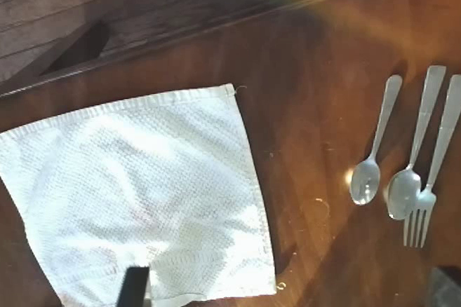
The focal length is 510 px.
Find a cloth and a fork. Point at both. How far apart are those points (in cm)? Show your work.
Cloth: at (126, 172), depth ≈ 57.4 cm
Fork: at (417, 221), depth ≈ 56.3 cm
Offset in the image plane ≈ 32.4 cm
Depth offset = 57.4 − 56.3 = 1.1 cm
Total distance = √(offset in the image plane² + depth offset²) = √(32.4² + 1.1²) = 32.4 cm
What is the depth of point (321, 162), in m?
0.543
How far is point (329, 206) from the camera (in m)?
0.572
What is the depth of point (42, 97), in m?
0.544
